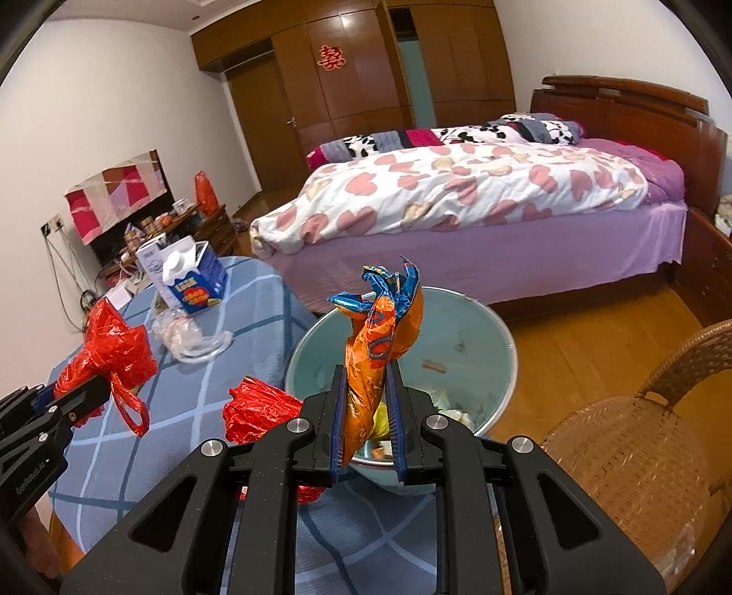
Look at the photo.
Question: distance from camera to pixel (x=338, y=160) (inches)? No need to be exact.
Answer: approx. 60in

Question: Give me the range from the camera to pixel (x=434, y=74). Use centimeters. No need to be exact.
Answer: approx. 240cm

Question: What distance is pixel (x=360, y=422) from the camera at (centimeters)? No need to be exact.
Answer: approx. 11cm

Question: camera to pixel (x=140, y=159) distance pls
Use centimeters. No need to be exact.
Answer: approx. 138cm

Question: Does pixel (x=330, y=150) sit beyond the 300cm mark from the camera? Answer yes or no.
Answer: no

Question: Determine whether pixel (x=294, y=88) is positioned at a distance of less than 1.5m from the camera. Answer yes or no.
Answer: no

